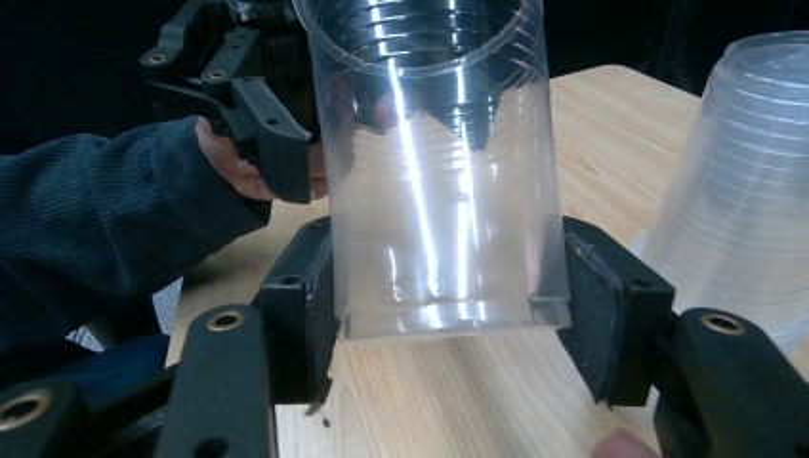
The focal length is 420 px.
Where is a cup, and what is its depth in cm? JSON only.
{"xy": [430, 67], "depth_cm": 7.8}
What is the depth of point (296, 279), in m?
0.076
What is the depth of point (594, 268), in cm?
8.1
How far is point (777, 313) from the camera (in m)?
0.155
